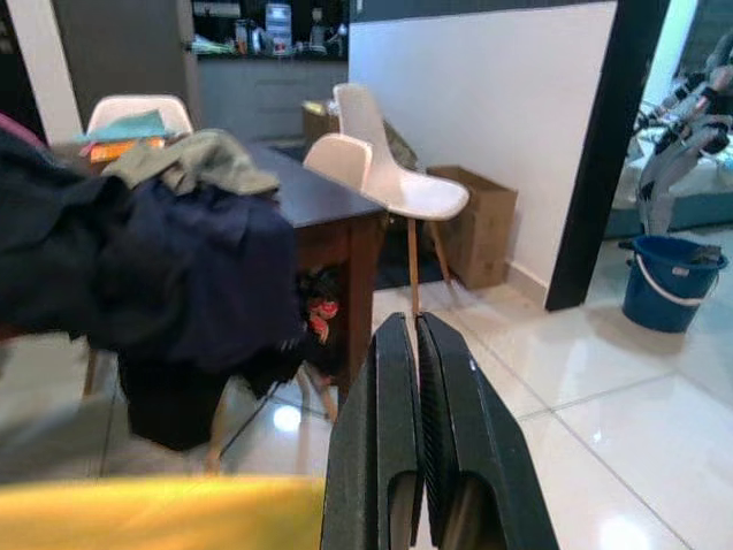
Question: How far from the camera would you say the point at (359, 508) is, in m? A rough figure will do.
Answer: The point at (359, 508) sits about 0.06 m away.

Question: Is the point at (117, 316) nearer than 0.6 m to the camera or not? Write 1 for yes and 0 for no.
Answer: 1

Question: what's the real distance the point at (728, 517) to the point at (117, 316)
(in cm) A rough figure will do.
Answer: About 125 cm.

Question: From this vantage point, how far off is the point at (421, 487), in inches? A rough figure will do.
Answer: Depth: 3 in.

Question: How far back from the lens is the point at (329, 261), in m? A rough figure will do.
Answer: Close to 0.65 m.

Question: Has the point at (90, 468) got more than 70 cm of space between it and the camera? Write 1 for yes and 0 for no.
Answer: 1

